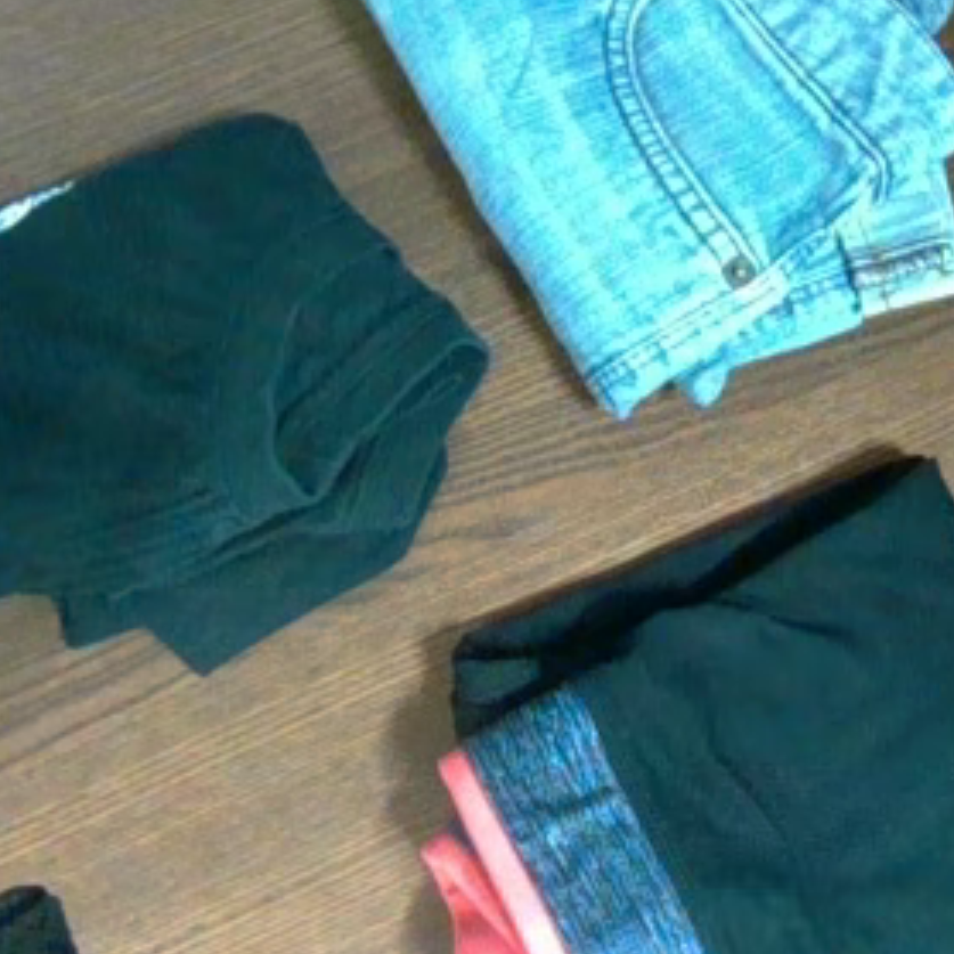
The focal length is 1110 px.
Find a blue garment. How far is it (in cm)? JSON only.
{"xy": [699, 100], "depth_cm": 35.0}
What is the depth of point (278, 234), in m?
0.349
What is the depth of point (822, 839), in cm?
32.8
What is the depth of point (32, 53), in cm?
38.8
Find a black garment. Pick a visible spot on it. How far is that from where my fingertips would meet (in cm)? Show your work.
Where the fingertips would meet: pixel (599, 951), depth: about 9.5 cm
Black garment: pixel (182, 364), depth: about 33.6 cm
Forward = object depth - fingertip depth = 33.6 - 9.5 = 24.1 cm
Right of the fingertips: about -12.7 cm
Down from the fingertips: about -8.9 cm
Distance = sqrt(forward^2 + right^2 + down^2) = sqrt(24.1^2 + (-12.7)^2 + (-8.9)^2) = 28.7 cm
